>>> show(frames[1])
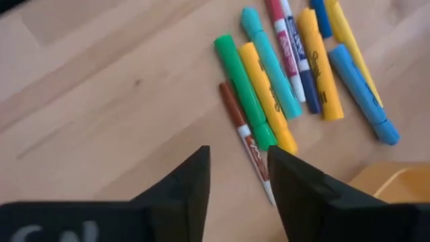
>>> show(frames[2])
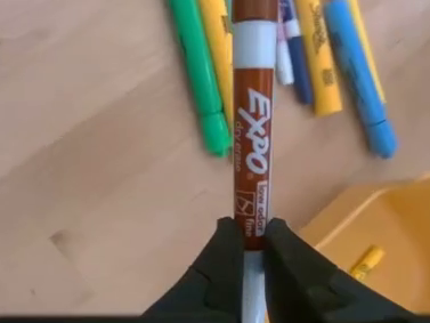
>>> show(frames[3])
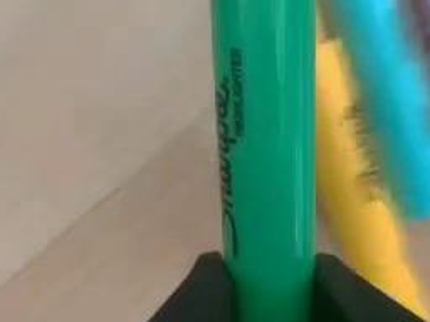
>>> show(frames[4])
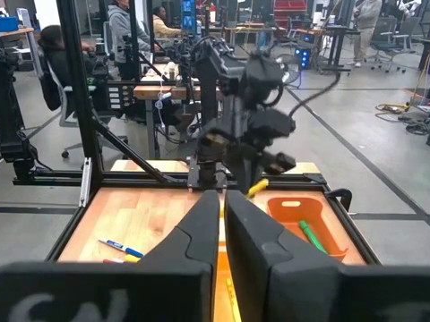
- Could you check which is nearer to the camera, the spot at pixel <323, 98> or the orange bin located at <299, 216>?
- the orange bin located at <299, 216>
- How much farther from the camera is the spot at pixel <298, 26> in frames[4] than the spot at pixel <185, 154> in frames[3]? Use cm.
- 490.4 cm
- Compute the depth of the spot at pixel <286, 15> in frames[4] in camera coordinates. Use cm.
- 496.3 cm
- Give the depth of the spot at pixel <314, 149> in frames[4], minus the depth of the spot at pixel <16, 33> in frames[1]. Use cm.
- 271.8 cm
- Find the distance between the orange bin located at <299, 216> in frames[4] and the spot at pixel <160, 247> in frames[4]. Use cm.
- 74.6 cm
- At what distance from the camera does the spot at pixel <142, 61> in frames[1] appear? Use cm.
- 21.8 cm
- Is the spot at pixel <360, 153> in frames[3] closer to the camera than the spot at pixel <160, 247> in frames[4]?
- no
